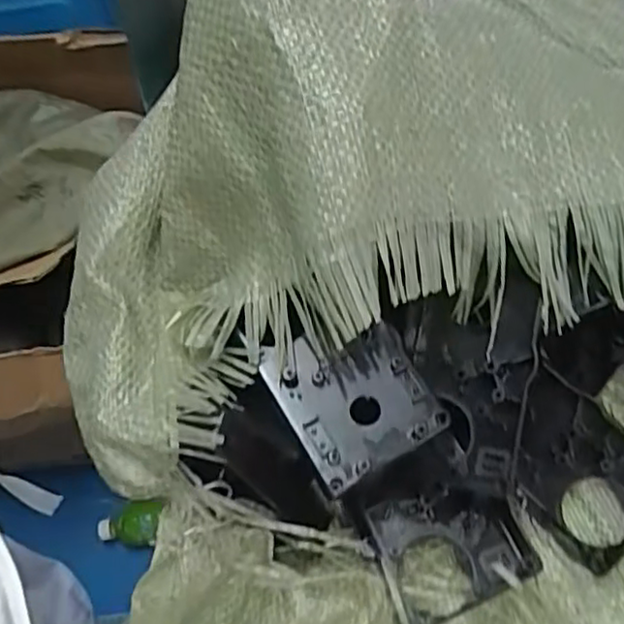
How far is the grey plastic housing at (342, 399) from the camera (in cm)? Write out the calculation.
Opposite edges: (299, 337), (381, 469)
Physical size ≈ 6.5 cm
Size in pixels = √((381 - 299)² + (469 - 337)²) = 155 px
Focal length ≈ 640 px
Depth = focal length · physical size / size in pixels = 640 · 6.5 / 155 = 26.8 cm
